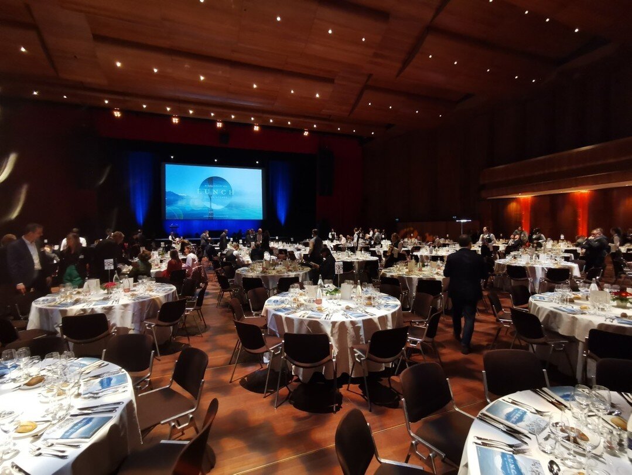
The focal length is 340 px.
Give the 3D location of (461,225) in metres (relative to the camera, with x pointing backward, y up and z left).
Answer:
(-16.06, 0.57, -6.91)

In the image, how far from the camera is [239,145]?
17703 millimetres

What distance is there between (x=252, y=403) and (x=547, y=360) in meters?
3.81

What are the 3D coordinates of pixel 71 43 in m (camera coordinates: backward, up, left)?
(-8.93, 5.12, 6.46)

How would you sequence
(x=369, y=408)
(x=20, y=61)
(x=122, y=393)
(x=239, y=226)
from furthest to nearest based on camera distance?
1. (x=239, y=226)
2. (x=20, y=61)
3. (x=369, y=408)
4. (x=122, y=393)

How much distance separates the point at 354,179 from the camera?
21.4 meters

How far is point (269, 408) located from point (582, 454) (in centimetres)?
285

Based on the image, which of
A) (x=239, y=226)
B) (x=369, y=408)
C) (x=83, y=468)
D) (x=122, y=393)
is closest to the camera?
(x=83, y=468)

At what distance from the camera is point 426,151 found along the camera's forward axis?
1812 centimetres

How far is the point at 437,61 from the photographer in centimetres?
1043

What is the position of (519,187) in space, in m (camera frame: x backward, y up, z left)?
(-13.31, 1.97, -8.04)

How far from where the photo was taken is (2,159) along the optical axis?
39.9 ft

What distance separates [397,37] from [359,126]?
28.1 feet

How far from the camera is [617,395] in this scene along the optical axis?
209cm

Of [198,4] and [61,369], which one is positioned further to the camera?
[198,4]

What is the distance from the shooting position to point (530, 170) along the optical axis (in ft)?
42.4

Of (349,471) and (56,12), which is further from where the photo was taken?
(56,12)

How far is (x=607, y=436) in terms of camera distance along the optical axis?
62.3 inches

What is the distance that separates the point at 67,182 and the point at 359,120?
13.4 meters

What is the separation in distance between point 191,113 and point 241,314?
13.1 m

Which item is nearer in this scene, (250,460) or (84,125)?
(250,460)

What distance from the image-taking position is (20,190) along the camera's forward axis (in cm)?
1285

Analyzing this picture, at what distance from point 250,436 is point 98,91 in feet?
46.1
